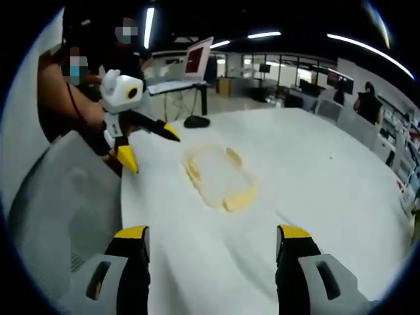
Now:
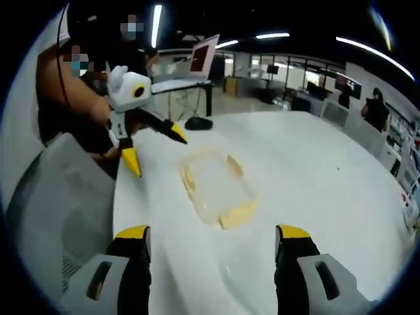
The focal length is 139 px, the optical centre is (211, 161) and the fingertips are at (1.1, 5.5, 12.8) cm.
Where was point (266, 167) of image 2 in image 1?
[264, 158]
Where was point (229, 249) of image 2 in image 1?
[235, 229]
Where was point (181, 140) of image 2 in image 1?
[175, 139]
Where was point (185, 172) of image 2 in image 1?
[188, 163]
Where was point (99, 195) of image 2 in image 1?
[105, 189]
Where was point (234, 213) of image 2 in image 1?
[237, 198]
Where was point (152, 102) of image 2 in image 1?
[147, 103]
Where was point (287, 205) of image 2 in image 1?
[285, 192]
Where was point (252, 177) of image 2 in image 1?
[252, 167]
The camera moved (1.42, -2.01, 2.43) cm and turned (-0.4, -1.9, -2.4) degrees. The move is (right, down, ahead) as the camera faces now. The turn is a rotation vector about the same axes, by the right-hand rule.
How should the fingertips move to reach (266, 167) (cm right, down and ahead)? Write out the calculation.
Same point in image 1: (264, 158)
Lens distortion: small
Corrected for the turn = (264, 158) rotated by (0.4, 1.9, 2.4) degrees = (269, 159)
Disparity in y = 159 - 167 = -8 px, too small to triangulate
Depth ≈ 31.7 cm
Right of the camera ≈ 13.2 cm
Down from the camera ≈ 1.4 cm
Offset = (right, down, depth) - fingertips = (13.2, 1.4, 31.7) - (1.1, 5.5, 12.8) = (12.1, -4.1, 18.9) cm
Between the fingers? no
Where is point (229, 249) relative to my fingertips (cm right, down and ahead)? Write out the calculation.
Same point in image 1: (235, 229)
Lens distortion: too large to triangulate
Depth ≈ 16.9 cm
Right of the camera ≈ 2.5 cm
Down from the camera ≈ 12.6 cm
Offset = (right, down, depth) - fingertips = (2.5, 12.6, 16.9) - (1.1, 5.5, 12.8) = (1.4, 7.1, 4.1) cm
Between the fingers? no
